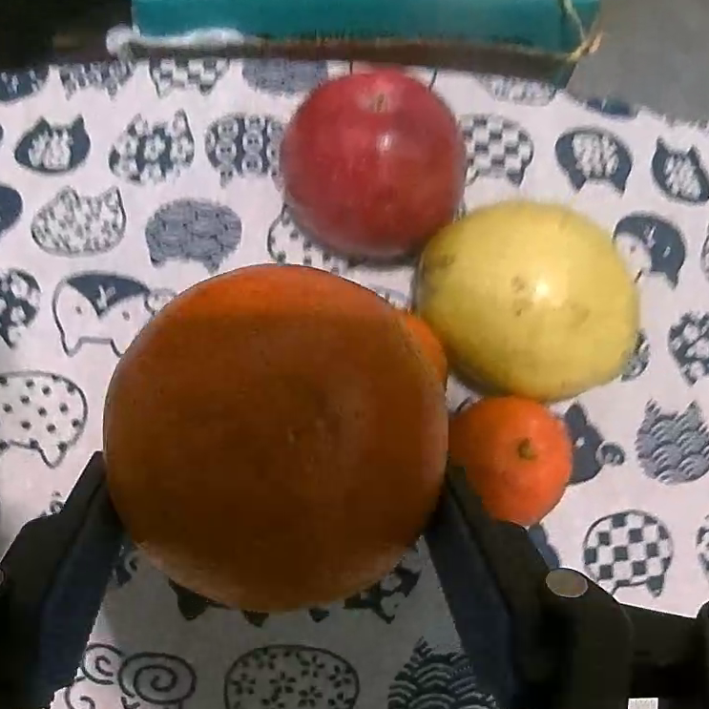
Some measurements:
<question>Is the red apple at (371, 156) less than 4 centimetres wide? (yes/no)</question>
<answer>No.</answer>
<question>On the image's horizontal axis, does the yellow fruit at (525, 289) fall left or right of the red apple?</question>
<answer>Right.</answer>
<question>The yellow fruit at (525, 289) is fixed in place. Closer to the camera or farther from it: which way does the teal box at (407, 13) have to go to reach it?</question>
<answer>Closer.</answer>
